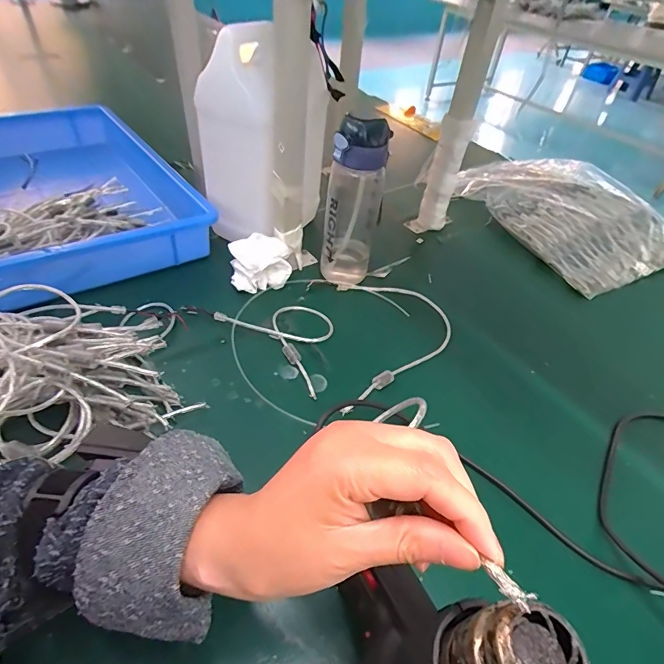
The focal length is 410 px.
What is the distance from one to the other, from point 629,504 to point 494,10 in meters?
0.670

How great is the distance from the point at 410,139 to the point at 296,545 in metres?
1.176

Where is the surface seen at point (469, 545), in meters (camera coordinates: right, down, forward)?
(0.053, 0.083, 0.157)

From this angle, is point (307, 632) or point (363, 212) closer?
point (307, 632)

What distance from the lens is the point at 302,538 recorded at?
163 mm

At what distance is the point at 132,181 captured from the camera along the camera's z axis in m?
0.696

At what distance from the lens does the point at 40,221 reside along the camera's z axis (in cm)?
53.9

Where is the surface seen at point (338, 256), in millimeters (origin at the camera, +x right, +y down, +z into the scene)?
(10, -116, 625)

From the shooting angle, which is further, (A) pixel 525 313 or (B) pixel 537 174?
(B) pixel 537 174

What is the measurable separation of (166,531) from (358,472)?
4.04 inches

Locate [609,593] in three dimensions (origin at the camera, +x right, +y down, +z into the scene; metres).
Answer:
(0.245, 0.231, 0.357)

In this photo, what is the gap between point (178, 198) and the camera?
954 millimetres

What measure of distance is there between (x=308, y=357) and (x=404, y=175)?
0.859 m

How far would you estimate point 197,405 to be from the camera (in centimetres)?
42.8

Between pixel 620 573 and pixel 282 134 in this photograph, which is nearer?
pixel 620 573

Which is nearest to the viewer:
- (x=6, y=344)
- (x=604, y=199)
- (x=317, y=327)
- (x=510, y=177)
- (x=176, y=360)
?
(x=6, y=344)

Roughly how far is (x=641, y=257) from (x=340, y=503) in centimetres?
78.7

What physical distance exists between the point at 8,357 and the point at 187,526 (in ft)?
0.907

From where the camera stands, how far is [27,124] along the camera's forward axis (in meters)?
0.714

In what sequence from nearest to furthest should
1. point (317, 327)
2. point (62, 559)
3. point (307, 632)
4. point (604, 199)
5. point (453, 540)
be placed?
point (453, 540), point (62, 559), point (307, 632), point (317, 327), point (604, 199)

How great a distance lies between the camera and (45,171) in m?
0.822

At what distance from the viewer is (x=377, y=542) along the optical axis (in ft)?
0.542

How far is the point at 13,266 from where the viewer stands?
0.455 metres
